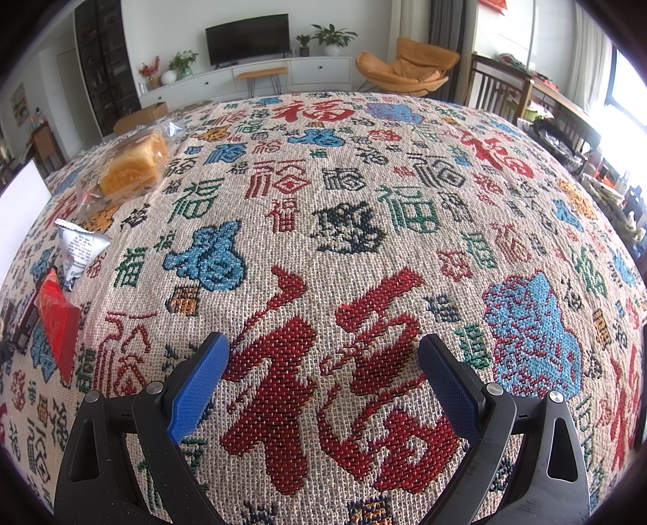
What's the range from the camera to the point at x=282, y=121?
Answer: About 27.9 cm from the camera.
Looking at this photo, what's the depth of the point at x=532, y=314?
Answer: I'd say 11.2 cm.
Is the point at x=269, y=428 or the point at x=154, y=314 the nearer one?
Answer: The closer one is the point at x=269, y=428.
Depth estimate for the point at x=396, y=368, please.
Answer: It's about 10.3 cm away.
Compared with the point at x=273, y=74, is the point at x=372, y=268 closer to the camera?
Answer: yes
